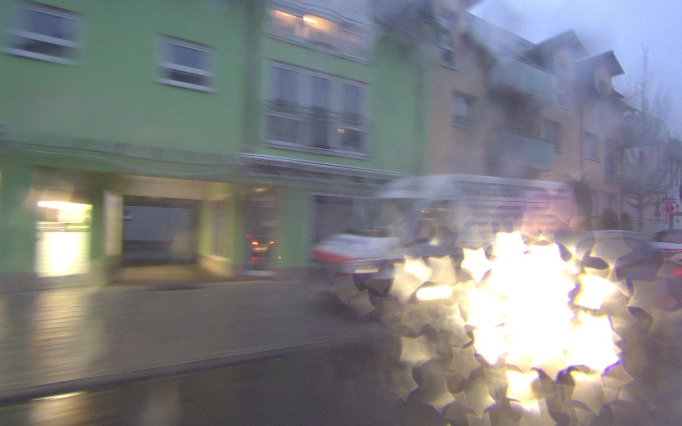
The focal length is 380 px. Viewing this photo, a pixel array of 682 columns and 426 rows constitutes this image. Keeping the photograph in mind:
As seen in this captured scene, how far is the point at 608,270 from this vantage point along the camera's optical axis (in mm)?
4286

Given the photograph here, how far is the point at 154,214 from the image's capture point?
88.7 feet

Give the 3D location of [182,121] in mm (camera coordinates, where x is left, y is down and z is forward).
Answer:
(3666, -2025, 9097)

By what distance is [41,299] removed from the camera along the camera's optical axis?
25.9 feet

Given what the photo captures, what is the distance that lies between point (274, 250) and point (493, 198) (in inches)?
221

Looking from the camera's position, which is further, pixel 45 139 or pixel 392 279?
pixel 45 139

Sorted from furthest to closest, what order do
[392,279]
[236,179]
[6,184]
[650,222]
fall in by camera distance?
[650,222]
[236,179]
[6,184]
[392,279]

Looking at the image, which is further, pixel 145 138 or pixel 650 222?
pixel 650 222

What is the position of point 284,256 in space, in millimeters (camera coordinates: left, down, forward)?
(1490, 1111, 10150)

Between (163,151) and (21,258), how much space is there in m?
3.35

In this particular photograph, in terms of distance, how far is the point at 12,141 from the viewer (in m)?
7.63

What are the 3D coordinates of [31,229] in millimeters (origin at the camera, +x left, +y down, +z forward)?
(6144, 325, 7865)

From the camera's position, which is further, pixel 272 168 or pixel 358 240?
pixel 272 168

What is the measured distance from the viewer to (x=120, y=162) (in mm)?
8501

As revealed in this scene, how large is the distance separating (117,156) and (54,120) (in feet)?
4.15

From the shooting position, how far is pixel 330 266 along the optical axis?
655 centimetres

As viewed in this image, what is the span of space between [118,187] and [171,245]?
14.7 metres

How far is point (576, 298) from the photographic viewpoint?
405 centimetres

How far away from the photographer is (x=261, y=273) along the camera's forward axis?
10510 mm

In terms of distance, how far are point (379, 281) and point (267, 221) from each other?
5181 millimetres

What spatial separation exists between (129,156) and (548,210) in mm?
9337

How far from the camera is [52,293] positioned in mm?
7874

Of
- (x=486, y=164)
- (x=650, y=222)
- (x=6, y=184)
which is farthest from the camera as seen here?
(x=650, y=222)
